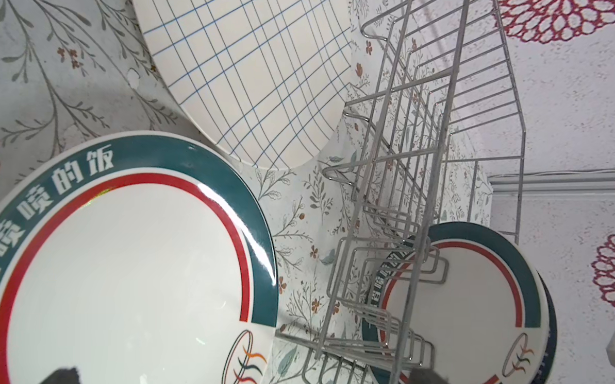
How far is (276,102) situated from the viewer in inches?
11.91

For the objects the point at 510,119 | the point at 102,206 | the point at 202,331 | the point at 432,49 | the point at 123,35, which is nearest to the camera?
the point at 102,206

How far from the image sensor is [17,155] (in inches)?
5.99

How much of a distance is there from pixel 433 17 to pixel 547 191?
1.719ft

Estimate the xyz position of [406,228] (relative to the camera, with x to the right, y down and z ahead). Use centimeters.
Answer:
(13.0, 4.8, 51.2)

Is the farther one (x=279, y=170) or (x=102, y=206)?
(x=279, y=170)

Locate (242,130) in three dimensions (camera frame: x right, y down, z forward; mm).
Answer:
(-53, -46, 268)

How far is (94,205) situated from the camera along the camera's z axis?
167 mm

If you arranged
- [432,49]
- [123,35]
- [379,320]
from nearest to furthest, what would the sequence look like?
[123,35] < [379,320] < [432,49]

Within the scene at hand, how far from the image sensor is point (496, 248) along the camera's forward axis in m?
0.349

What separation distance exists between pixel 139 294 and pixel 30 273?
0.205 ft

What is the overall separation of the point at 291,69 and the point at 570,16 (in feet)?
1.607

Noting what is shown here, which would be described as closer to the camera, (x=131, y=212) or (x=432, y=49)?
(x=131, y=212)

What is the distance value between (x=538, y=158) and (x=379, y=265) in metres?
0.610

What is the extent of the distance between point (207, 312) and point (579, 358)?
0.804 m

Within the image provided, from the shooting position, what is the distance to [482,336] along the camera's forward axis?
1.075ft

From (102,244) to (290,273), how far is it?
18.0 cm

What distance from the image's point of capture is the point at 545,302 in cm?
29.7

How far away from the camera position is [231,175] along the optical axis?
0.228m

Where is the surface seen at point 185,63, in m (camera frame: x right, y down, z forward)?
(-0.085, -0.083, 0.227)

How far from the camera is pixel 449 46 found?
667mm

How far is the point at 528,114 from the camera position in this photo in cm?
76.7
